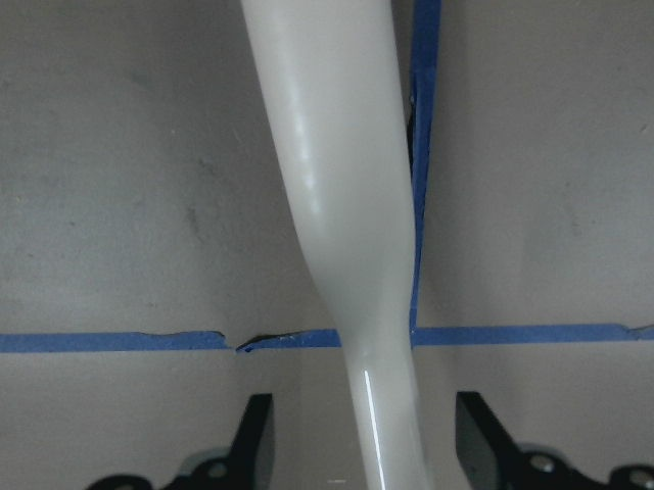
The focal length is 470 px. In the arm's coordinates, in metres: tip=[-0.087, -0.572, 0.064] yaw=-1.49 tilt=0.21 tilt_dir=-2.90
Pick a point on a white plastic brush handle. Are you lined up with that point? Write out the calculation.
White plastic brush handle: at (325, 56)
Going straight down, the gripper lands at: (363, 412)
Offset right in the picture ≈ -0.011 m
Offset up in the picture ≈ 0.115 m
Picture right, in the arm's axes = (cos(yaw), sin(yaw)) = (cos(-1.49), sin(-1.49)) = (0.081, -0.997)
Picture up, in the arm's axes = (-sin(yaw), cos(yaw)) = (0.997, 0.081)
Move = offset right · picture right + offset up · picture up = -0.011 · (0.081, -0.997) + 0.115 · (0.997, 0.081) = (0.114, 0.020) m
New position = tip + move = (-0.087, -0.572) + (0.114, 0.020) = (0.027, -0.552) m
Length of the move = √(0.114² + 0.020²) = 0.116 m
Lined up (within 0.02 m)? 0.116 ≥ 0.02, so no
